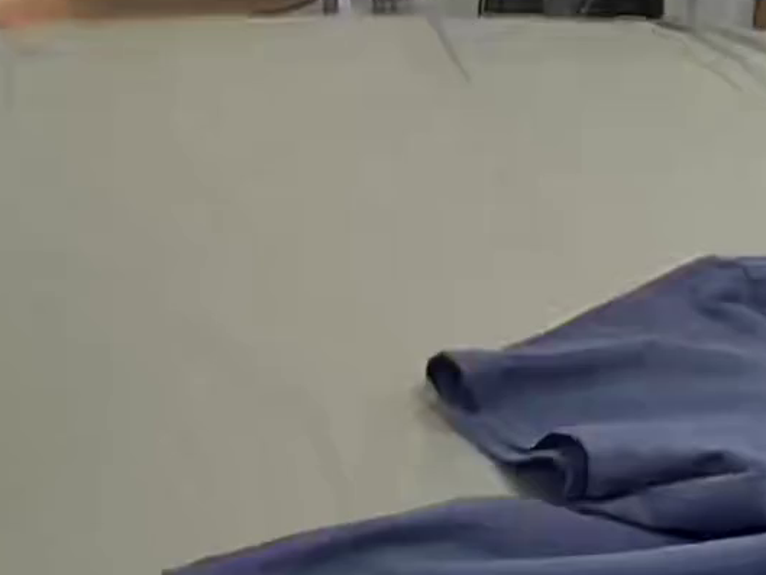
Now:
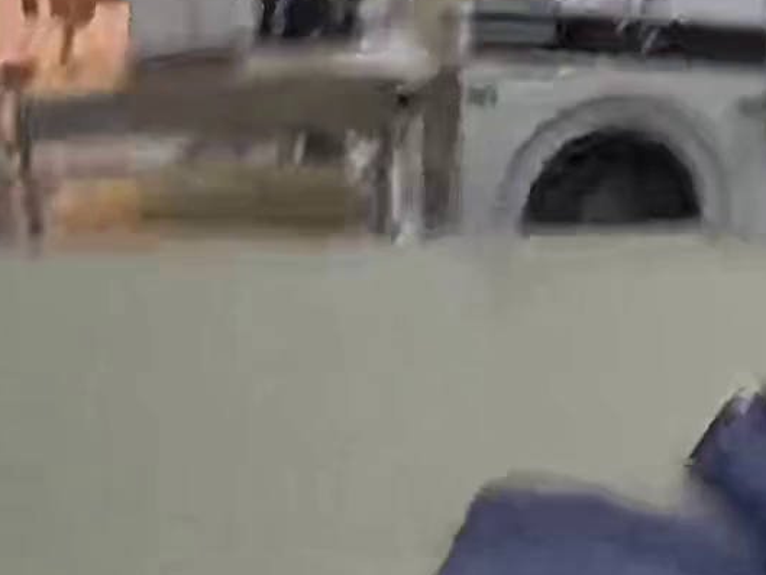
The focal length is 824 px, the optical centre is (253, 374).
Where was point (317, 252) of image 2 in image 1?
[262, 33]
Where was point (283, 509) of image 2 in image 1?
[231, 270]
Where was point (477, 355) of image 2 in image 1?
[434, 125]
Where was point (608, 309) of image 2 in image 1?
[571, 89]
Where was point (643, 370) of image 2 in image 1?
[610, 147]
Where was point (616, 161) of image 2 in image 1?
out of view
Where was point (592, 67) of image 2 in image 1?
out of view
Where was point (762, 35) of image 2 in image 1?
out of view
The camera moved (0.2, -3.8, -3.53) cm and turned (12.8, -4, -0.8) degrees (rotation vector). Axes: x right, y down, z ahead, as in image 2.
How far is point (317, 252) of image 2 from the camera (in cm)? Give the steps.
Match in image 1: (262, 33)
Lens distortion: too large to triangulate
Estimated depth ≈ 99.9 cm
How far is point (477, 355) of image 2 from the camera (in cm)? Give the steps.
Match in image 1: (434, 125)
Lens distortion: too large to triangulate
Estimated depth ≈ 69.8 cm
